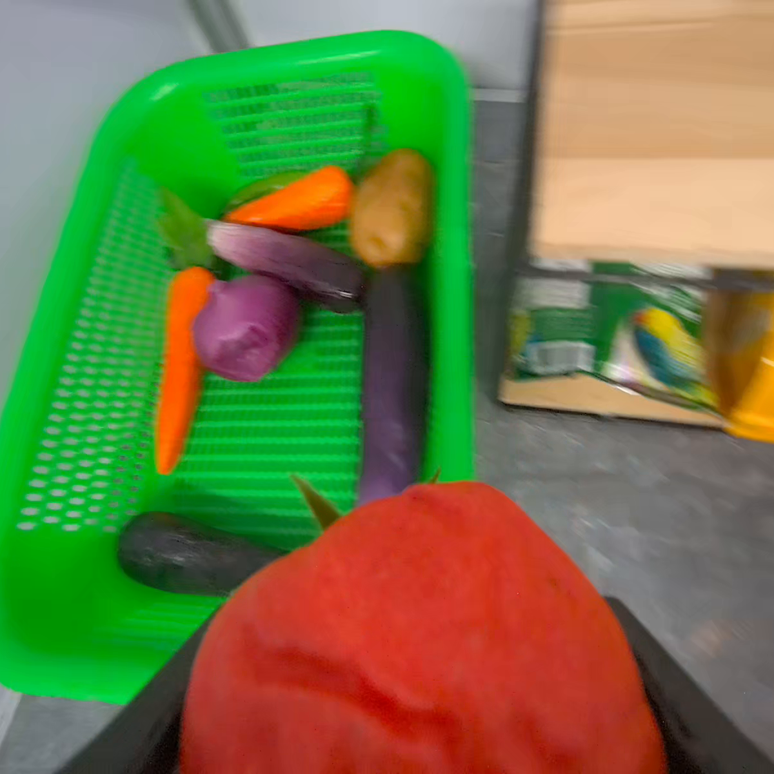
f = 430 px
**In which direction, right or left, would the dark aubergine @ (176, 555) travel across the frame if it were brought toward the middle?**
right

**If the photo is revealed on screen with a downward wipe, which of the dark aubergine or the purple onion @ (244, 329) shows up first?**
the purple onion

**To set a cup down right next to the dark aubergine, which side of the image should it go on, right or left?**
left

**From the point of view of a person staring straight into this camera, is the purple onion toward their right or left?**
right

